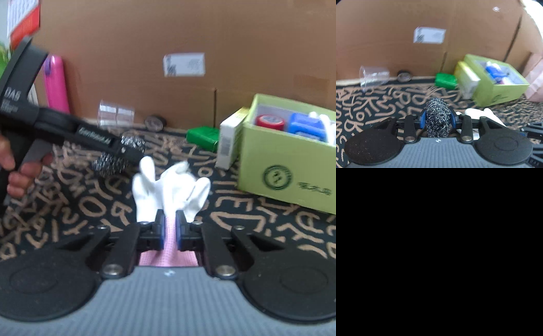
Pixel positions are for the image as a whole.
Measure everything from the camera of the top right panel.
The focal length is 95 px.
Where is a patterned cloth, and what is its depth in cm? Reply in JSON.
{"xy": [374, 103], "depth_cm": 18.5}
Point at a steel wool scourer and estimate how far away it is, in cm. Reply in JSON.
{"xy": [437, 108], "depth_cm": 12.8}
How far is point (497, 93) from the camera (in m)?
0.24
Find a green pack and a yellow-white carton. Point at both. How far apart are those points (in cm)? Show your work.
Green pack: pixel (445, 80), depth ≈ 29.2 cm
Yellow-white carton: pixel (467, 80), depth ≈ 26.9 cm
Difference in the image plane ≈ 6.4 cm
Depth difference = 29.2 - 26.9 = 2.3 cm
Total distance = sqrt(difference in the image plane^2 + depth difference^2) = sqrt(6.4^2 + 2.3^2) = 6.8 cm
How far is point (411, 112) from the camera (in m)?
0.20
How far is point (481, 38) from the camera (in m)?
0.28
